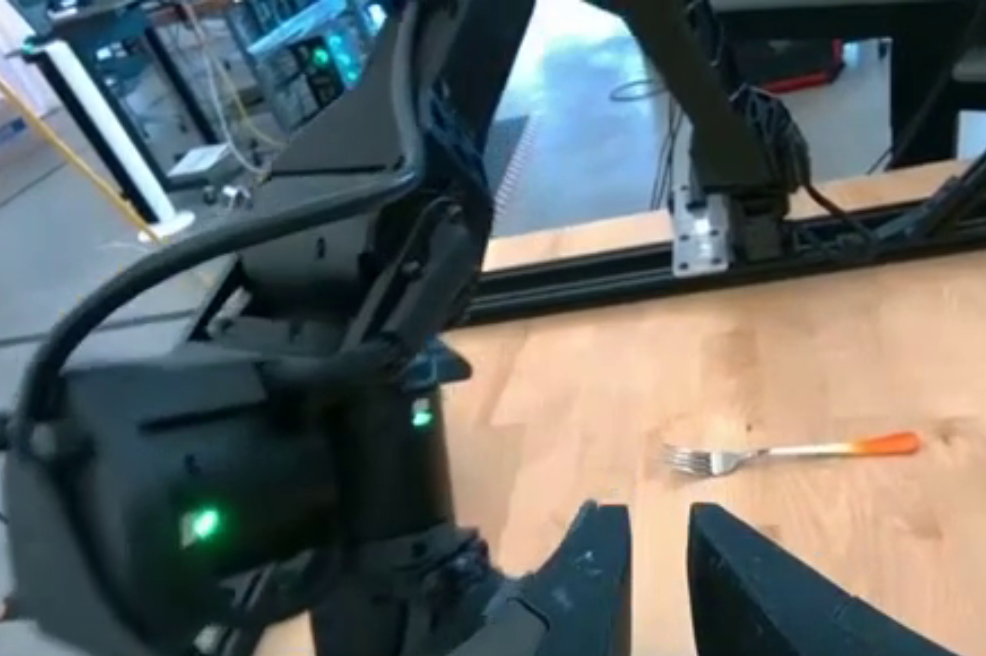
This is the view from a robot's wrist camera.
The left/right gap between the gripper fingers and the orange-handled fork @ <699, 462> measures 6 cm right.
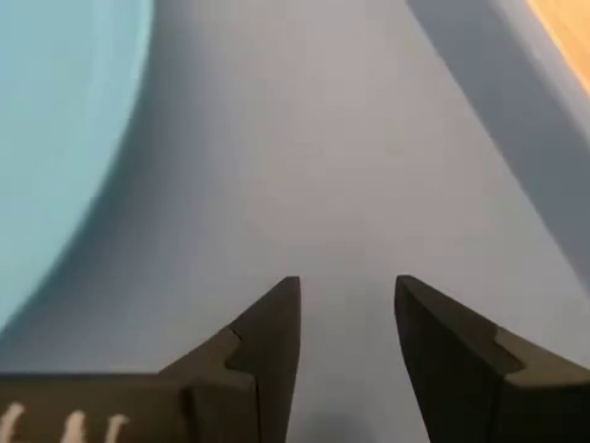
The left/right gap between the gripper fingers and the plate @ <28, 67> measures 10 cm left.
